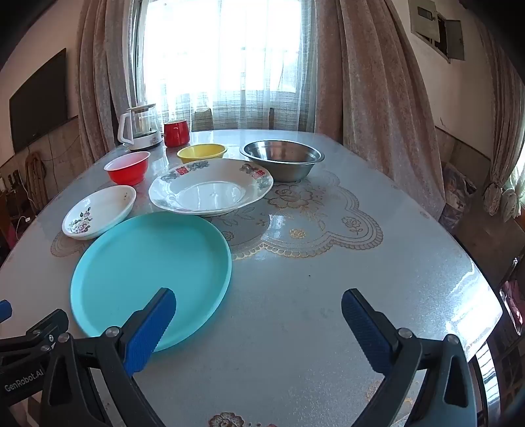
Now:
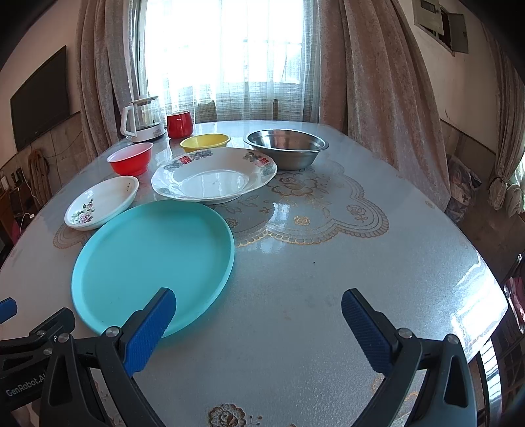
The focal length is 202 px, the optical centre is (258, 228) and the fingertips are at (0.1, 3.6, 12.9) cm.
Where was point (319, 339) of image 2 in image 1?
[314, 349]
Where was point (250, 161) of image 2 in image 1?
[246, 173]
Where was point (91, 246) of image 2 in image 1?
[89, 256]
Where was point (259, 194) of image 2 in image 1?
[255, 207]
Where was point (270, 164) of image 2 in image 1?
[267, 177]
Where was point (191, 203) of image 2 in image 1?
[188, 216]
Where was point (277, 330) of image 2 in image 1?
[274, 342]
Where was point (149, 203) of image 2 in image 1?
[146, 215]
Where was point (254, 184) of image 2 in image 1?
[251, 197]
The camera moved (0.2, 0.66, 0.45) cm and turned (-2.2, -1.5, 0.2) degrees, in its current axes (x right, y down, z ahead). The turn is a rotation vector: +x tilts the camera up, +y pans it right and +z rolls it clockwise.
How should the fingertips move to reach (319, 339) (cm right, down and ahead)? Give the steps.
In image 1: (314, 349)
Lens distortion: too large to triangulate
Depth by eye ≈ 14.1 cm
Right of the camera ≈ 4.9 cm
Down from the camera ≈ 8.9 cm
From the fingertips = (right, down, depth) − fingertips = (4.9, 8.9, 14.1) − (0.1, 3.6, 12.9) = (4.8, 5.3, 1.2) cm
Would closing now pinch that exact spot? no
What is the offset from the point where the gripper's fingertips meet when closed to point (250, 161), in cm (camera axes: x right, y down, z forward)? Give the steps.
In image 1: (246, 173)
Lens distortion: small
Without the rotation = (246, 173) rotated by (2.2, 1.5, -0.2) degrees = (251, 165)
Disparity in y = 165 − 161 = 4 px, too small to triangulate
Depth by eye ≈ 34.5 cm
Right of the camera ≈ -1.5 cm
Down from the camera ≈ -11.9 cm
From the fingertips = (right, down, depth) − fingertips = (-1.5, -11.9, 34.5) − (0.1, 3.6, 12.9) = (-1.6, -15.5, 21.6) cm
Would closing now pinch that exact spot? no
